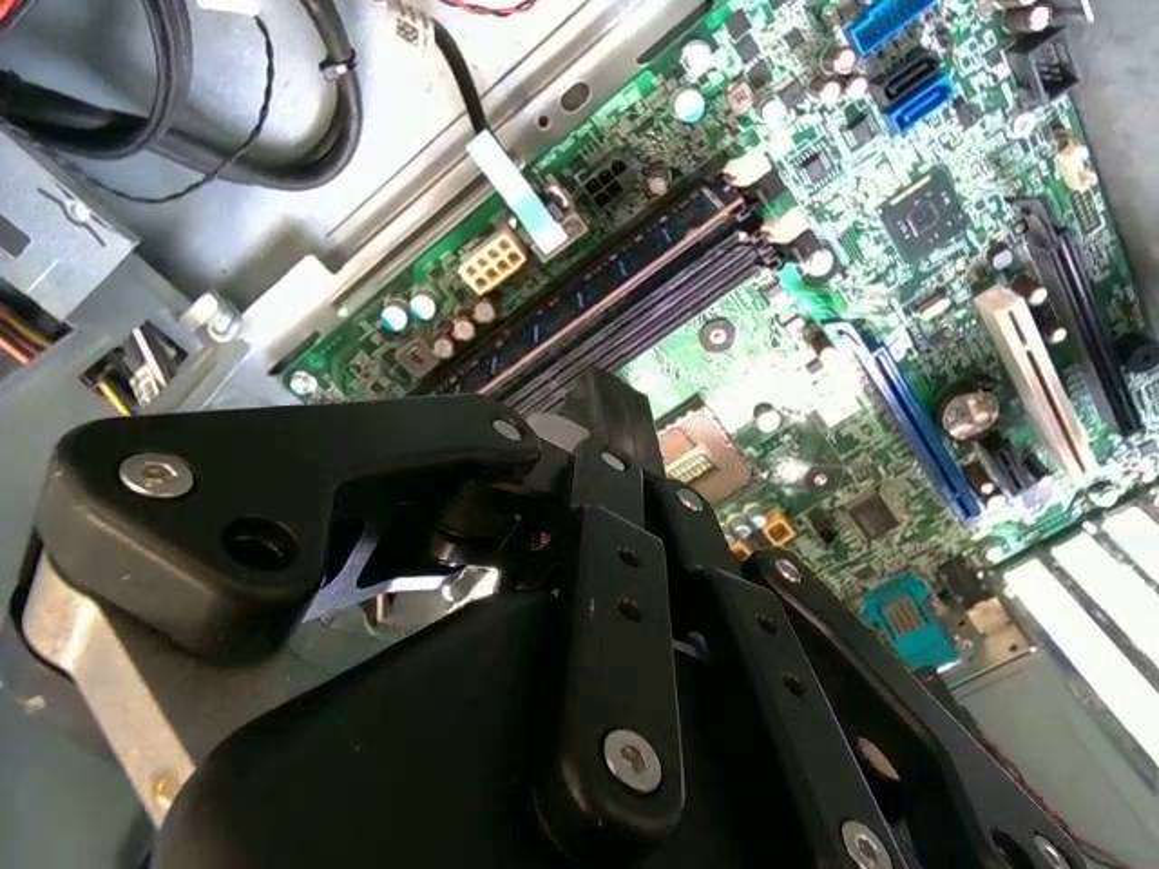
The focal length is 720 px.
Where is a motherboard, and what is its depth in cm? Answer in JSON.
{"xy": [839, 243], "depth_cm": 22.6}
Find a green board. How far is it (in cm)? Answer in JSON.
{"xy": [996, 149], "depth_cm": 21.3}
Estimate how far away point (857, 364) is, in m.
0.25
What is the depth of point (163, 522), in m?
0.07
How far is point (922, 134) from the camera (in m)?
0.21
